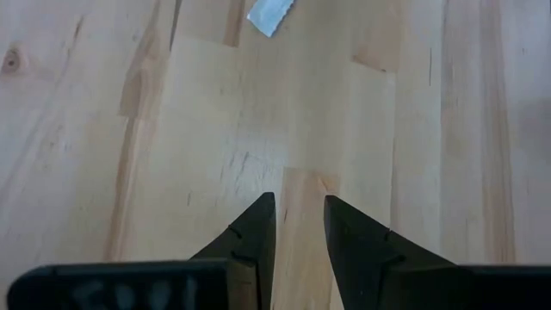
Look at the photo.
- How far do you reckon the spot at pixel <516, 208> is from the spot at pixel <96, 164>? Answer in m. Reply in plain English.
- The real-world distance between the spot at pixel <516, 208> and the spot at pixel <96, 164> is approximately 0.329 meters.
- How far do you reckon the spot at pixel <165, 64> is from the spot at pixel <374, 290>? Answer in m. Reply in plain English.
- The real-world distance between the spot at pixel <165, 64> and the spot at pixel <374, 290> is approximately 0.180 meters.
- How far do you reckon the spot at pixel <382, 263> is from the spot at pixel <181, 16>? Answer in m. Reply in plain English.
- The real-world distance between the spot at pixel <382, 263> and the spot at pixel <181, 16> is approximately 0.199 meters.
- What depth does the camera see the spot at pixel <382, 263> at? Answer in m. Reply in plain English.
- In this image, the depth of the spot at pixel <382, 263> is roughly 0.060 meters.
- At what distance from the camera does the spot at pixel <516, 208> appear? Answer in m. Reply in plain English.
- From where the picture was taken, the spot at pixel <516, 208> is about 0.242 meters away.
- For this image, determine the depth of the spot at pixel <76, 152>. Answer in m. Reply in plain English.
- The camera is separated from the spot at pixel <76, 152> by 0.163 meters.
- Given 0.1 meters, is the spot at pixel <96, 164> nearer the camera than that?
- no
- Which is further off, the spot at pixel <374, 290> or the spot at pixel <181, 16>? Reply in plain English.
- Between the spot at pixel <374, 290> and the spot at pixel <181, 16>, the one lying at greater depth is the spot at pixel <181, 16>.
